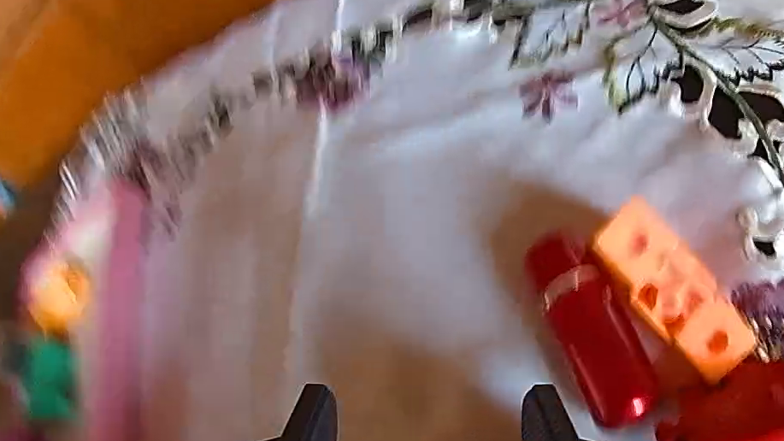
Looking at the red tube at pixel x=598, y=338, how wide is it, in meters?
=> About 0.024 meters.
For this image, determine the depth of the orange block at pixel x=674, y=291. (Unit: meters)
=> Estimated at 0.147 meters.
